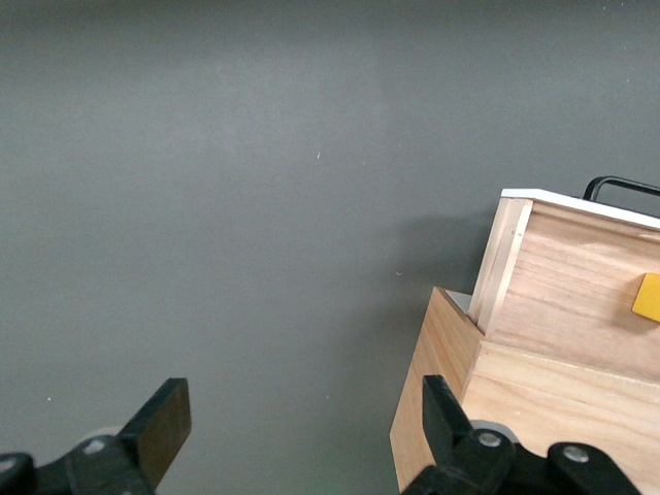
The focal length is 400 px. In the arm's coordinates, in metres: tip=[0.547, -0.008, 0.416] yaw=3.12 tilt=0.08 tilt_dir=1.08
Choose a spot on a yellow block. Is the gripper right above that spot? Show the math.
Yellow block: pixel (645, 306)
Going straight down, the gripper lands at: (337, 246)
Gap right in the picture: about 0.342 m
Gap up in the picture: about -0.050 m
Picture right, in the arm's axes = (cos(yaw), sin(yaw)) = (cos(3.12), sin(3.12)) = (-1.000, 0.022)
Picture up, in the arm's axes = (-sin(yaw), cos(yaw)) = (-0.022, -1.000)
Move = gap right * picture right + gap up * picture up = 0.342 * (-1.000, 0.022) + (-0.050) * (-0.022, -1.000) = (-0.341, 0.058) m
New position = tip + move = (0.547, -0.008) + (-0.341, 0.058) = (0.206, 0.050) m
Distance to move = sqrt((-0.341)^2 + 0.058^2) = 0.346 m
Lined up (within 0.02 m)? 0.346 >= 0.02, so no
